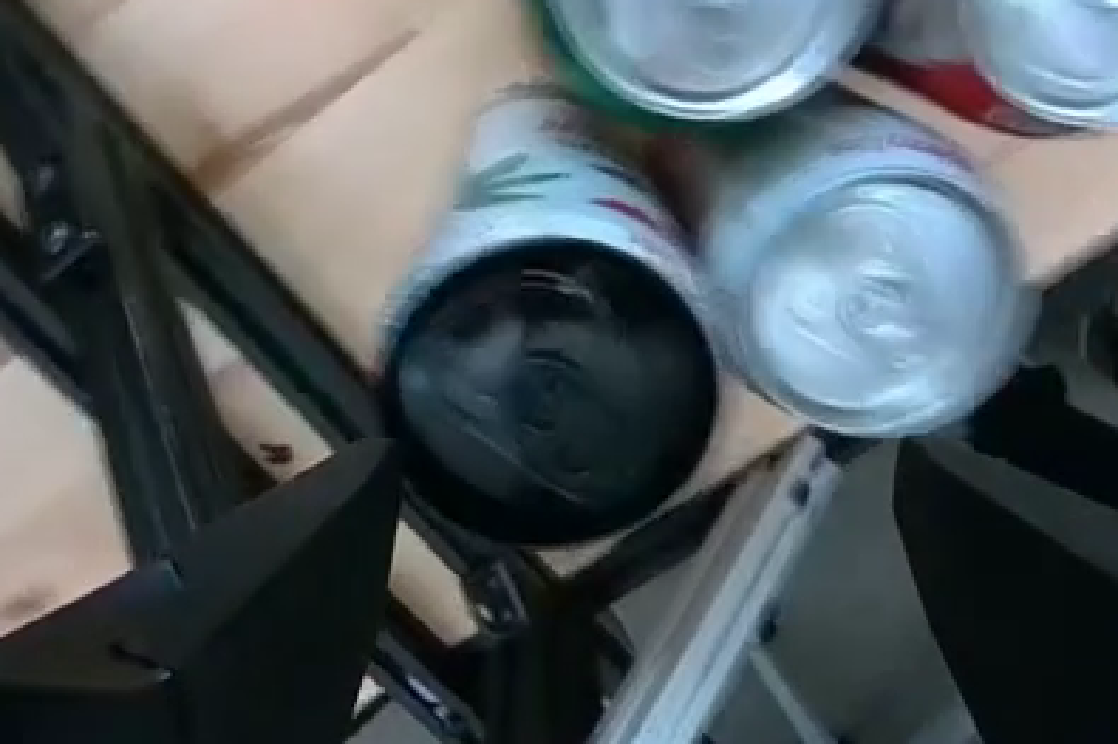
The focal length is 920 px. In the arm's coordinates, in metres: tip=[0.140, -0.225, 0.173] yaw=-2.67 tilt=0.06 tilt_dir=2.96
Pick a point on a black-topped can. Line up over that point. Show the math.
Black-topped can: pixel (553, 386)
Where the gripper would land: (627, 360)
Error right in the image ≈ -0.011 m
Error up in the image ≈ -0.004 m
Image right, in the arm's axes = (cos(yaw), sin(yaw)) = (cos(-2.67), sin(-2.67)) = (-0.891, -0.454)
Image up, in the arm's axes = (-sin(yaw), cos(yaw)) = (0.454, -0.891)
Move = error right × image right + error up × image up = -0.011 × (-0.891, -0.454) + (-0.004) × (0.454, -0.891) = (0.008, 0.009) m
Goal = tip + move = (0.140, -0.225) + (0.008, 0.009) = (0.148, -0.216) m
Distance to move = √(0.008² + 0.009²) = 0.012 m
Lined up already (within 0.02 m)? 0.012 < 0.02, so yes
